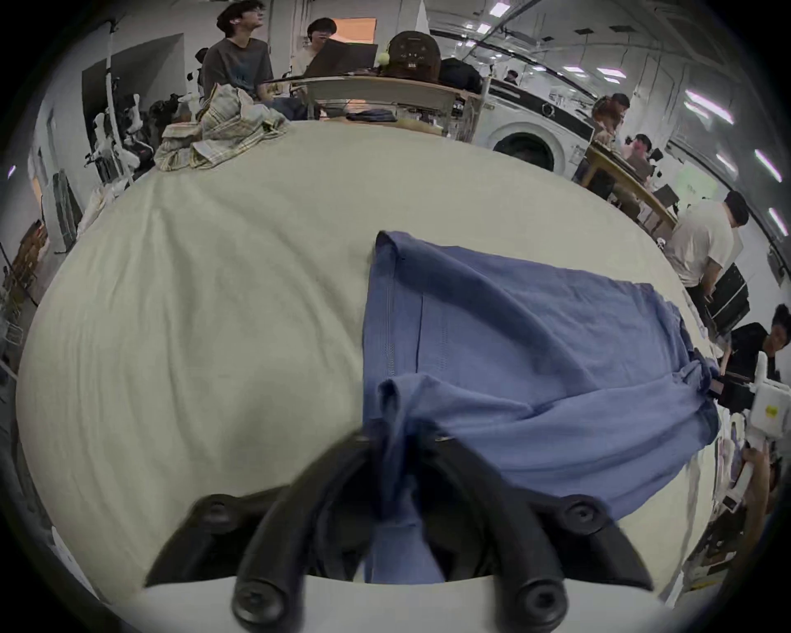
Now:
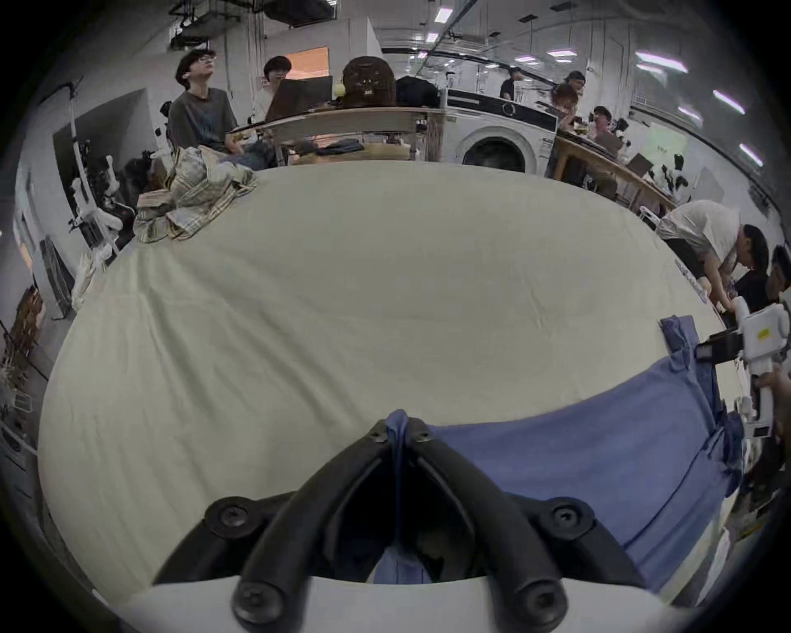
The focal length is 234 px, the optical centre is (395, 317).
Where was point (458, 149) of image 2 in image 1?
[491, 137]
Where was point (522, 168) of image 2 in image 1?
[550, 169]
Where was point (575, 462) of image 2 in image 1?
[570, 434]
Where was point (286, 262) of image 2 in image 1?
[309, 198]
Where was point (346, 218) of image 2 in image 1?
[373, 171]
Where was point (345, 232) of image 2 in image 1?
[370, 182]
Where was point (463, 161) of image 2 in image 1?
[494, 149]
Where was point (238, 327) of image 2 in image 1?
[250, 247]
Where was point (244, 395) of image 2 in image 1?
[243, 309]
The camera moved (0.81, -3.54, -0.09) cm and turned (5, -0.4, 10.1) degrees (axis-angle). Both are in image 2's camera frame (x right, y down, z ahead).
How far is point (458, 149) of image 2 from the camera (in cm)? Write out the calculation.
Same point in image 1: (491, 137)
Lens distortion: too large to triangulate
Estimated depth: about 90.2 cm
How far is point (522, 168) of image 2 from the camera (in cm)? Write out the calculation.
Same point in image 1: (550, 169)
Lens distortion: too large to triangulate
Estimated depth: about 96.0 cm
